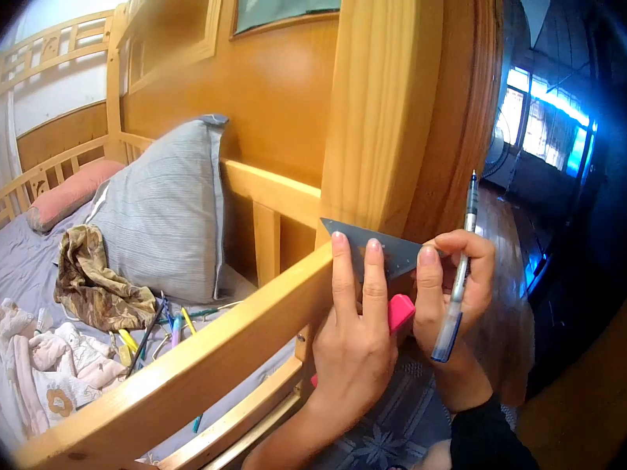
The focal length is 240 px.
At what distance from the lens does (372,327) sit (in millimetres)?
169

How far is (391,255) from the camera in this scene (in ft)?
0.662

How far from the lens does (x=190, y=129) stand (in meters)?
0.421

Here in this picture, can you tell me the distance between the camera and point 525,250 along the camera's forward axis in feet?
5.271

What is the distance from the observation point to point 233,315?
0.487ft

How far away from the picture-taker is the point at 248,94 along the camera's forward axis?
1.393 feet

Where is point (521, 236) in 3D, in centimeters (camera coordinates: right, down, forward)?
(217.9, -0.8, 182.6)

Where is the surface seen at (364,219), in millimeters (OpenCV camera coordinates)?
(47, -14, 217)

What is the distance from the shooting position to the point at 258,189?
1.376 ft

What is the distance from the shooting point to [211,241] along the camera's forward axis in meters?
0.452

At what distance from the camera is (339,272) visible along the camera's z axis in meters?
0.196

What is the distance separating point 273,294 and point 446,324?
132 mm

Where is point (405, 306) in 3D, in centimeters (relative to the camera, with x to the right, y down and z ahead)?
(7.5, 5.8, 18.0)

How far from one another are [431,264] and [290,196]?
0.260m
